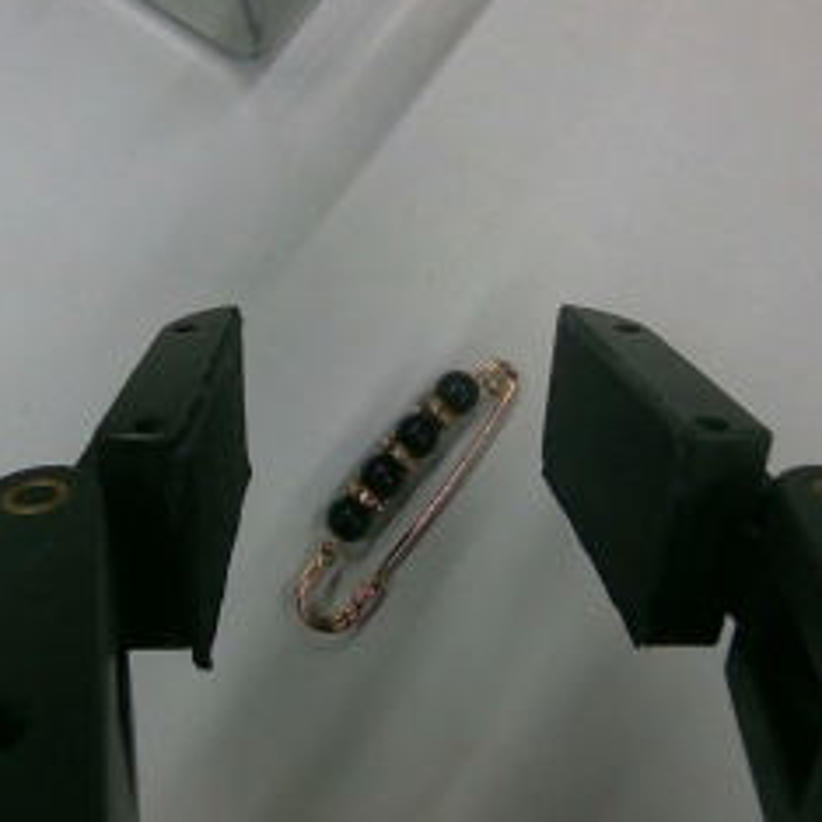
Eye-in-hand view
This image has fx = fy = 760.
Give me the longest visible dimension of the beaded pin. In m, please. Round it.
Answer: It's about 0.06 m long.
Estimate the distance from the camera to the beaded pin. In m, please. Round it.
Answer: Its depth is about 0.13 m.
